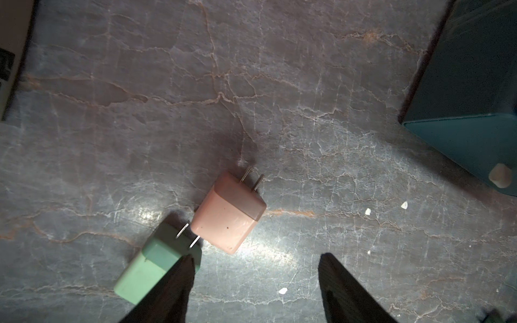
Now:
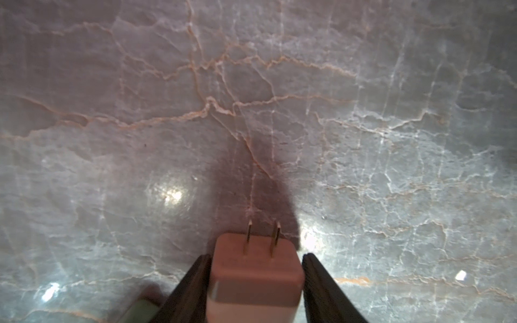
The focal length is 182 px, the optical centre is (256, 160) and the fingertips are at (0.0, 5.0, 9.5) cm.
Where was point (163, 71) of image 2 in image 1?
[195, 75]
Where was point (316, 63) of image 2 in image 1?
[277, 79]
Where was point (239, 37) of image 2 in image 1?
[238, 62]
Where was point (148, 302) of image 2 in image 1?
[168, 225]
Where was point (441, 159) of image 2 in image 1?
[346, 136]
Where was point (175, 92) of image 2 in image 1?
[201, 87]
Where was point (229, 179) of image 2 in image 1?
[228, 141]
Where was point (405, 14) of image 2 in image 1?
[320, 59]
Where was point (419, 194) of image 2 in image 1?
[337, 156]
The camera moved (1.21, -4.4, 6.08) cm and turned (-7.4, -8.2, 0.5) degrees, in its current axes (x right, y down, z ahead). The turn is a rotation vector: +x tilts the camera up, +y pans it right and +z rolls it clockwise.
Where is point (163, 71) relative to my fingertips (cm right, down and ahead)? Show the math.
Same point in image 1: (195, 75)
Lens distortion: small
Corrected for the turn = (195, 75) rotated by (7.4, 8.2, -0.5) degrees = (219, 49)
Disparity in x = 219 - 163 = 56 px
Pixels from centre = 219 - 256 = -37 px
Depth = (focal length · move right - pixels from centre · move ahead) / disparity = (182 · 1.21 - (-37) · 6.08) / 56 = (220.22 - (-224.96)) / 56 = 445.18 / 56 = 7.9 cm
Right of the camera ≈ -4.1 cm
Down from the camera ≈ -3.7 cm
Offset = (right, down, depth) - fingertips = (-4.1, -3.7, 7.9) - (0.0, 5.0, 9.5) = (-4.1, -8.7, -1.6) cm
If I closed now, would that point be between the fingertips? no
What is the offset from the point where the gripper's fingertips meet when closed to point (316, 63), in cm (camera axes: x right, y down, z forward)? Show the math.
Same point in image 1: (277, 79)
Lens distortion: small, but non-square pixels can throw off triangulation
Depth by eye ≈ 8.2 cm
Right of the camera ≈ 2.7 cm
Down from the camera ≈ -4.1 cm
Offset = (right, down, depth) - fingertips = (2.7, -4.1, 8.2) - (0.0, 5.0, 9.5) = (2.7, -9.1, -1.3) cm
If I closed now, would that point be between the fingertips? no
